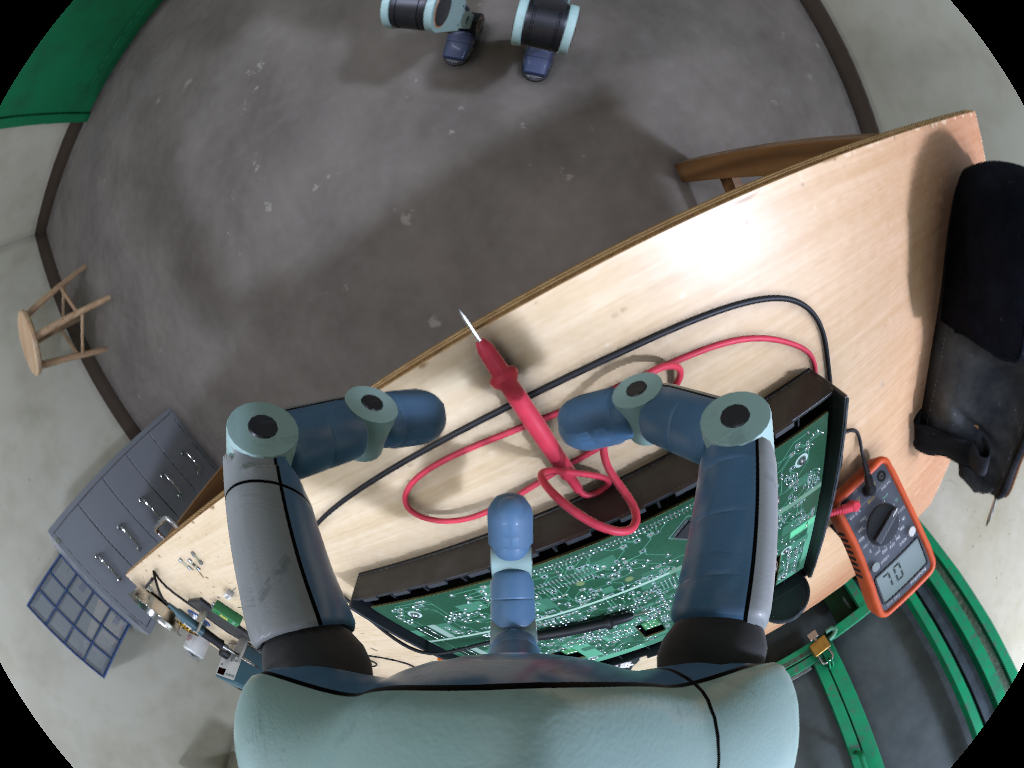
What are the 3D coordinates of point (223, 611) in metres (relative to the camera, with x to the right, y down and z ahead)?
(-0.398, 0.314, 0.294)

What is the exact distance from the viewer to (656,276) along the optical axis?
0.138 meters

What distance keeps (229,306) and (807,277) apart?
1.307 m

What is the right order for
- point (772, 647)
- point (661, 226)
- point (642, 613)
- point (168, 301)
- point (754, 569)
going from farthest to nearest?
point (168, 301), point (772, 647), point (642, 613), point (661, 226), point (754, 569)

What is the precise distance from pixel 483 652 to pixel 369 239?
0.902 meters

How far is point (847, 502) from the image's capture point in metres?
0.190

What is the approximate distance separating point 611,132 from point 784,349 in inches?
32.50

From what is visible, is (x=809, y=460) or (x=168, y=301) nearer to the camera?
(x=809, y=460)

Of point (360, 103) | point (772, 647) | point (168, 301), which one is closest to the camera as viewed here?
point (772, 647)

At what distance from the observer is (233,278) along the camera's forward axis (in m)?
0.821

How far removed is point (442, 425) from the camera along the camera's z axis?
11.2 cm

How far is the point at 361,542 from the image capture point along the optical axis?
212 millimetres

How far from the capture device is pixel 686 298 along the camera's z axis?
142 mm

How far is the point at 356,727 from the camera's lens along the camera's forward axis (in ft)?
0.059

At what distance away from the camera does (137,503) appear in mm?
709

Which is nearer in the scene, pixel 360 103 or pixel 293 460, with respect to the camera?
pixel 293 460

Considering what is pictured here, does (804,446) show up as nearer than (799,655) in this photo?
Yes

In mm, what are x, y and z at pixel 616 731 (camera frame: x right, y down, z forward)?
(8, 27, 17)

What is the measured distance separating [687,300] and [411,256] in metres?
0.826

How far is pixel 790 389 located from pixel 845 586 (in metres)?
0.713

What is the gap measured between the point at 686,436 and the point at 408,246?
888 millimetres

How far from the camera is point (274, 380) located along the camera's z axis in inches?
38.72

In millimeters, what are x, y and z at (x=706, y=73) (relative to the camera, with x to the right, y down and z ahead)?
(539, -860, 592)
